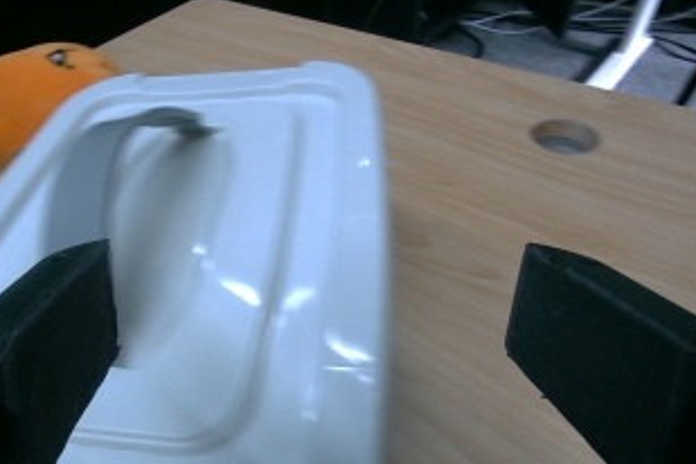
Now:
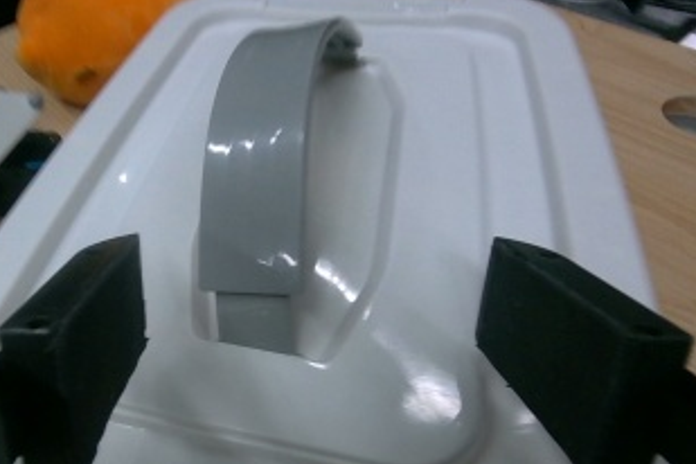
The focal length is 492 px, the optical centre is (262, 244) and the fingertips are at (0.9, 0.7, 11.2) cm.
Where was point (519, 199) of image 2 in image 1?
[316, 229]
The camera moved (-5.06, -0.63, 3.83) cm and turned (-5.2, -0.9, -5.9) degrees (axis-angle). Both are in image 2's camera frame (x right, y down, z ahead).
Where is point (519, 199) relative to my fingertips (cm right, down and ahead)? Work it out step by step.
In image 1: (316, 229)
Lens distortion: small
Without the rotation = (316, 229) rotated by (5.2, 0.9, 5.9) degrees = (328, 190)
Shift in x = 328 - 519 = -191 px
Pixels from centre = 328 - 262 = 66 px
Depth = (focal length * move right - pixels from centre * move ahead) / shift = (492 * (-5.06) - 66 * 3.83) / (-191) = (-2489.52 - 252.78) / (-191) = -2742.3 / (-191) = 14.4 cm
Right of the camera = (x - centre x) * depth / focal length = (519 - 262) * 14.4 / 492 = 7.5 cm
Down from the camera = (y - centre y) * depth / focal length = (199 - 244) * 14.4 / 492 = -1.3 cm
Offset = (right, down, depth) - fingertips = (7.5, -1.3, 14.4) - (0.9, 0.7, 11.2) = (6.6, -2.0, 3.2) cm
Between the fingers? no
